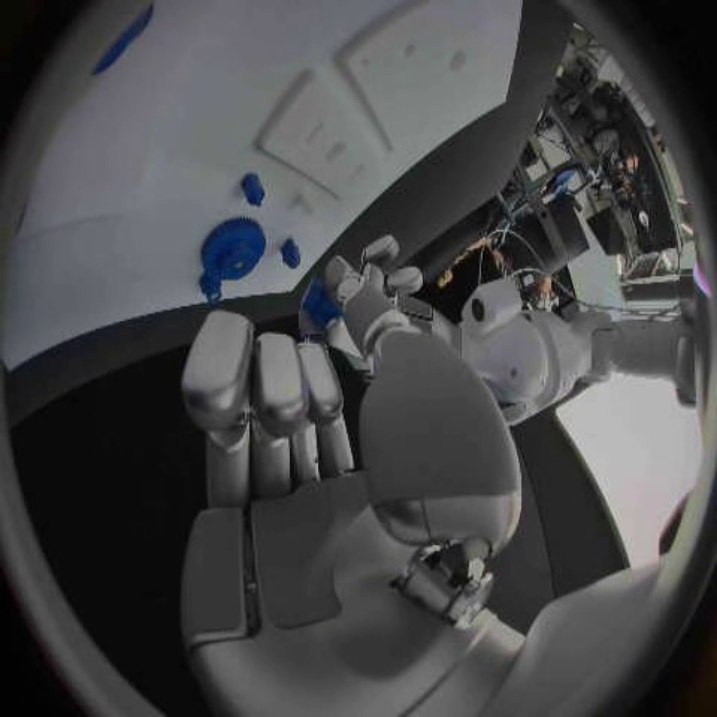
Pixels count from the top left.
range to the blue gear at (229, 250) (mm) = 138
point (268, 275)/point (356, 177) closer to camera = point (356, 177)
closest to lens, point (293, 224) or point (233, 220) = point (233, 220)
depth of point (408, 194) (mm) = 261
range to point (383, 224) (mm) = 313
